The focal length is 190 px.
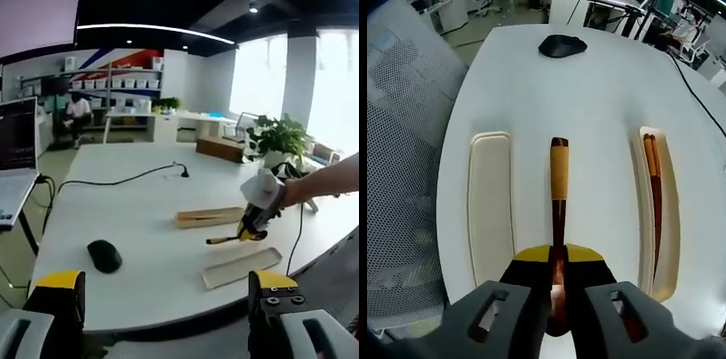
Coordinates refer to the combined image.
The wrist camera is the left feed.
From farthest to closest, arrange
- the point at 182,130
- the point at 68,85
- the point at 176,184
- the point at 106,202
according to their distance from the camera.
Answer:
1. the point at 182,130
2. the point at 68,85
3. the point at 176,184
4. the point at 106,202

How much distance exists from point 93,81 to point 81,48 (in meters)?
1.337

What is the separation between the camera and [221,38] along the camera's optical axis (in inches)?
143.49

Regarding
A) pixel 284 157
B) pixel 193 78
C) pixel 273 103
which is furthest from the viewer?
pixel 193 78

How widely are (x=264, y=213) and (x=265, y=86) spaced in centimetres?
388.5

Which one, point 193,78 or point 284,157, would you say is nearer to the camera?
point 284,157

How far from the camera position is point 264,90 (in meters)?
3.375

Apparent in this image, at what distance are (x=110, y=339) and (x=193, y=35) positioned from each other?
6.064 m

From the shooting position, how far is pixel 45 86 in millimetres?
3046

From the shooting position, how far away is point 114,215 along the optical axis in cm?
56.2

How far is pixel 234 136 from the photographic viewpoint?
3.155 metres

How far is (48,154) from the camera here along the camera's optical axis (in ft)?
10.863

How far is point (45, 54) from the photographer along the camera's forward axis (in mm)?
3958

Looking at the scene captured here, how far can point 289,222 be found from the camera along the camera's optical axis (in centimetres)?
61.1

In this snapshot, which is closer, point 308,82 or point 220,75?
point 308,82

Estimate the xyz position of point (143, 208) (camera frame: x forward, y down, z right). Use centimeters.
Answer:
(61.6, 9.5, -11.9)

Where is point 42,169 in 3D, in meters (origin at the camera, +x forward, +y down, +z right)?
(2.665, -0.191, -2.346)

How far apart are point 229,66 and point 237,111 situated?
139.8 centimetres

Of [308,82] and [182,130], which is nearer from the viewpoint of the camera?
[308,82]

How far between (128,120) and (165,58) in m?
2.278

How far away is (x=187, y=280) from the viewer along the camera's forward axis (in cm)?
37.7

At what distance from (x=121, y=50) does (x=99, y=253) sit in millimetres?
6193

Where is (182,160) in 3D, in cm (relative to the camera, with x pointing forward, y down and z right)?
(108.3, -10.8, 1.5)
